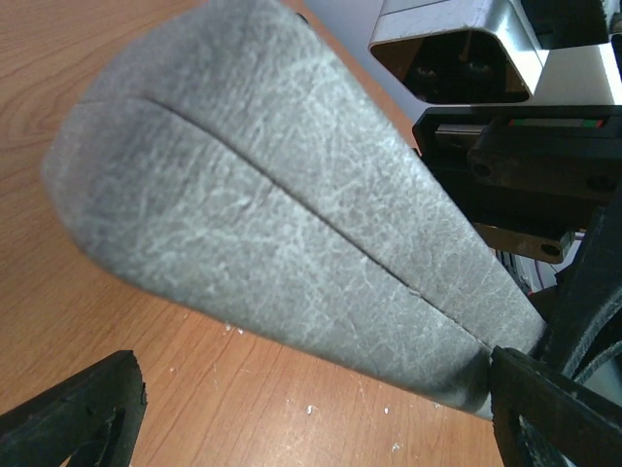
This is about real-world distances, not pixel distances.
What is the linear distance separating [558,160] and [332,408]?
0.711 ft

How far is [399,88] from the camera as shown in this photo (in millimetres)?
710

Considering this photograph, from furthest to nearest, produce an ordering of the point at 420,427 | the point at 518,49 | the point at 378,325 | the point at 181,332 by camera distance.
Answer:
the point at 420,427, the point at 181,332, the point at 518,49, the point at 378,325

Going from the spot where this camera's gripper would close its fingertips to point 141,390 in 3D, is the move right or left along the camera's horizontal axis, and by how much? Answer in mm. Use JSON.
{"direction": "left", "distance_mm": 44}

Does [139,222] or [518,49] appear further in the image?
[518,49]

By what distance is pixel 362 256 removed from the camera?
0.07m

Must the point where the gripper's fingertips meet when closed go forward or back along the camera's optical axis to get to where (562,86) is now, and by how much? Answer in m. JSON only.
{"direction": "forward", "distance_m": 0.031}

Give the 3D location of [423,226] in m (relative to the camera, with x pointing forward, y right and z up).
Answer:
(0.073, 0.022, 0.002)

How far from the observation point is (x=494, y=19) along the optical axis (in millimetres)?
91

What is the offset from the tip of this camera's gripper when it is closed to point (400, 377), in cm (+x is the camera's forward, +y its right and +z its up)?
(-1.4, 1.9, 0.4)

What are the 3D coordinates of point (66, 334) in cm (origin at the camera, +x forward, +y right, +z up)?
(18.7, -12.0, -4.9)

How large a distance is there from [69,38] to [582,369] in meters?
0.36

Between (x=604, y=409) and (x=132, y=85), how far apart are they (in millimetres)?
87

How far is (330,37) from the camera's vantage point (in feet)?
2.14

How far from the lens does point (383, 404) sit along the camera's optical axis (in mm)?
303

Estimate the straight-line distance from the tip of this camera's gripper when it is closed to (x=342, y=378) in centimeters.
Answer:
20.9

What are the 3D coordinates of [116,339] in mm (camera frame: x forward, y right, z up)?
(200, -102, -55)

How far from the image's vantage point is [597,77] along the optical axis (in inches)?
4.65

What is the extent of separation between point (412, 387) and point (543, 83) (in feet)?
0.37

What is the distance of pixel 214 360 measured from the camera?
23.0cm

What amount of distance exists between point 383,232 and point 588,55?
0.322ft

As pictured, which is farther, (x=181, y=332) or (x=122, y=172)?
(x=181, y=332)

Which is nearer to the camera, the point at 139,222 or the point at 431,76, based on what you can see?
the point at 139,222

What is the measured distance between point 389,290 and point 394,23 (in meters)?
0.08

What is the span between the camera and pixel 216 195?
53 millimetres

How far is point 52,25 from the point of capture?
0.28 metres

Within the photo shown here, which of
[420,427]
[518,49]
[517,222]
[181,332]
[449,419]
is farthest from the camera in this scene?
[449,419]
